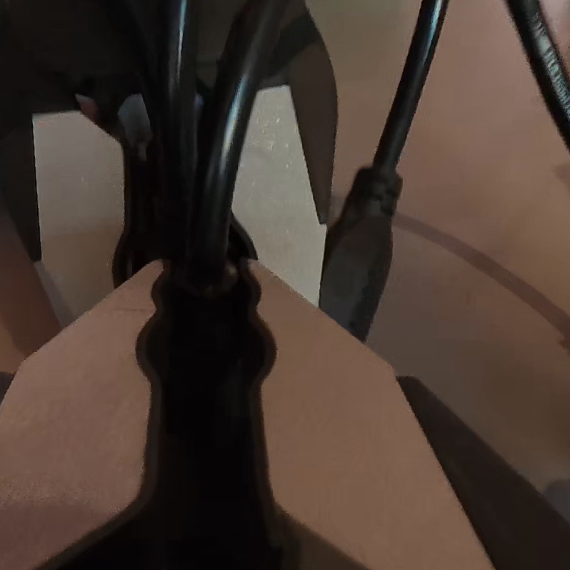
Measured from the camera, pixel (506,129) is 12.3 in away.
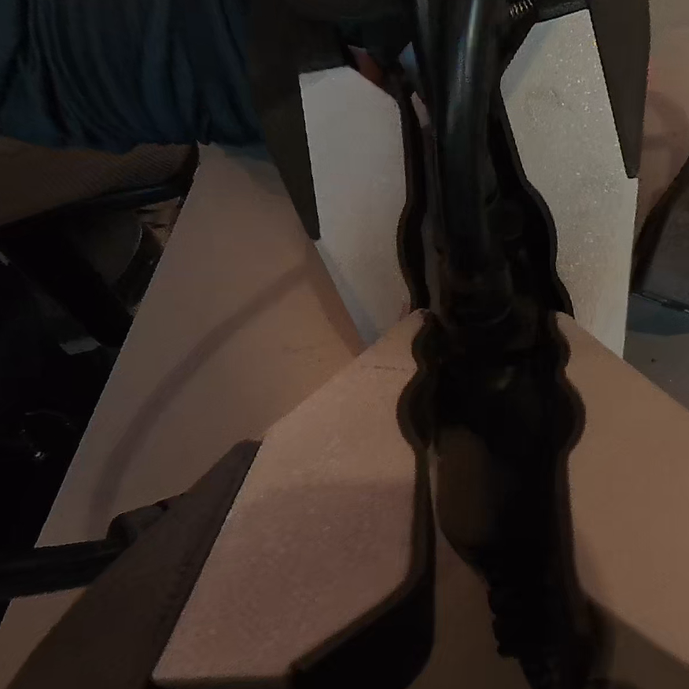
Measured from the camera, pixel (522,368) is 4.9 in away.
